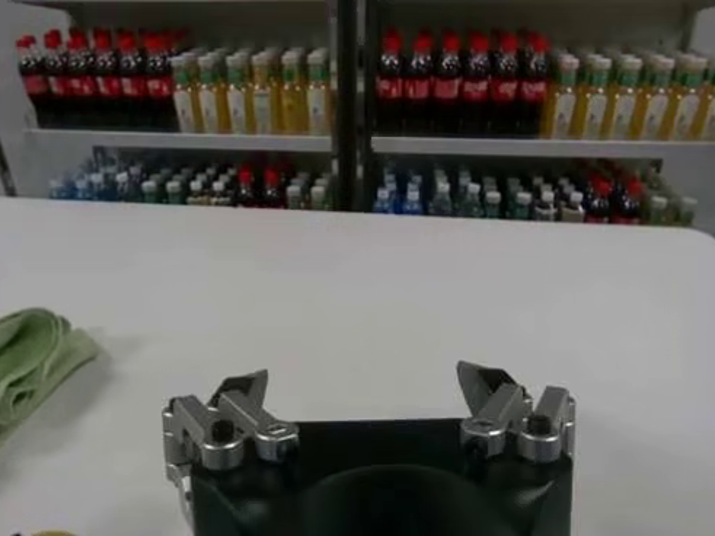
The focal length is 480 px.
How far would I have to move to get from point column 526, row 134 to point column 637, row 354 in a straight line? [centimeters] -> Approximately 98.4 centimeters
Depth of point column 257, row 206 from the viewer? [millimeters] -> Approximately 1370 millimeters
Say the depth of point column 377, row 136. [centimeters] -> Approximately 122.3 centimeters
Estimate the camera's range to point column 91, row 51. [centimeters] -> Approximately 127.1 centimeters
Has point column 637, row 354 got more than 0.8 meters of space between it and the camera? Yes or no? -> No
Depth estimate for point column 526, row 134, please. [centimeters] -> Approximately 124.4 centimeters
